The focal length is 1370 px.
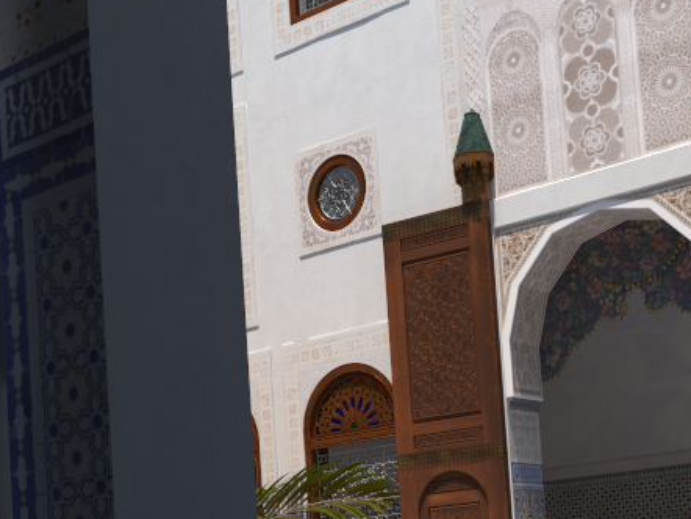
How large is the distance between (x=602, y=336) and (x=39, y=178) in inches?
303

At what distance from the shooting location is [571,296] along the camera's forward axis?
21.6 feet

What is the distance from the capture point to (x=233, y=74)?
25.7ft

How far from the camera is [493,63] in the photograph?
6.73 m

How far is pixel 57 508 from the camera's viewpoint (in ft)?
3.98

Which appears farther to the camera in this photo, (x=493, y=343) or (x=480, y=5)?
(x=480, y=5)

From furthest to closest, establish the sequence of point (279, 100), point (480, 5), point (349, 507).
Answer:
point (279, 100) → point (480, 5) → point (349, 507)

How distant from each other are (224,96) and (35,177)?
0.25 m

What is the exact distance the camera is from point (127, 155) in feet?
3.40

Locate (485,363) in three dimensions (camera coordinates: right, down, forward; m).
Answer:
(0.65, 0.48, 6.40)

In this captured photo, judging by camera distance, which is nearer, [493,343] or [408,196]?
[493,343]

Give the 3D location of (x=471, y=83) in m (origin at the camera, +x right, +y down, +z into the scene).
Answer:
(0.59, -0.81, 6.79)

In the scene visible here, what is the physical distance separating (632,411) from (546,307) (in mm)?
2141

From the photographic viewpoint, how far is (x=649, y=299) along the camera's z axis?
20.7 ft

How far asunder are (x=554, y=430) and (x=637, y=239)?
8.83 ft

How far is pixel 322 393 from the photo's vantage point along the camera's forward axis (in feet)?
23.3

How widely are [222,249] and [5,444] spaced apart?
0.33m

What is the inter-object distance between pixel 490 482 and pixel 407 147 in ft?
5.74

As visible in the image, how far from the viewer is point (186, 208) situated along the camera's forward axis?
1.07m

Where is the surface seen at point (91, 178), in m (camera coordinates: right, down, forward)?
(-0.23, -0.07, 1.24)

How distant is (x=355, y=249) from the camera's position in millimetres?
7102

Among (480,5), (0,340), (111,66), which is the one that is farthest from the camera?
(480,5)

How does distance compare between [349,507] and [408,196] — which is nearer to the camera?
[349,507]
